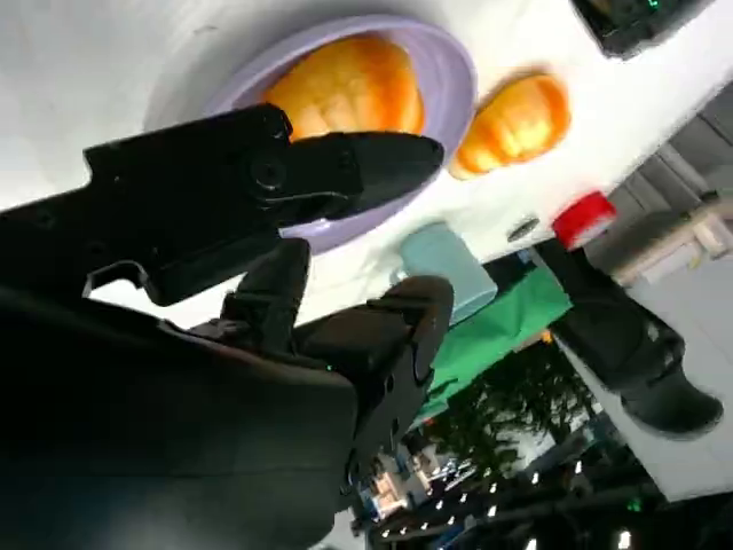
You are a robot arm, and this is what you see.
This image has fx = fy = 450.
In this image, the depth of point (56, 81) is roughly 176 mm.
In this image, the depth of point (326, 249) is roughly 359 mm.
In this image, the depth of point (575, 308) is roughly 1375 mm.
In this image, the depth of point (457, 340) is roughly 1019 mm.
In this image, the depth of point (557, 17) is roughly 289 mm.
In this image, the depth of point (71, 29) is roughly 163 mm.
